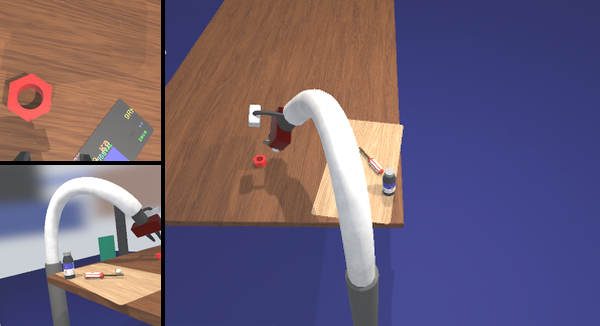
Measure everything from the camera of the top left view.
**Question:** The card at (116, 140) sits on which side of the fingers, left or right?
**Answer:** right

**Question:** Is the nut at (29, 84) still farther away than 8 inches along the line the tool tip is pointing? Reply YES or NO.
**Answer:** NO

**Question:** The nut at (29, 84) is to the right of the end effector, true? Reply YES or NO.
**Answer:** NO

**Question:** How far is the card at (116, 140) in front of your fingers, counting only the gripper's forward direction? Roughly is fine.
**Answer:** 3 inches

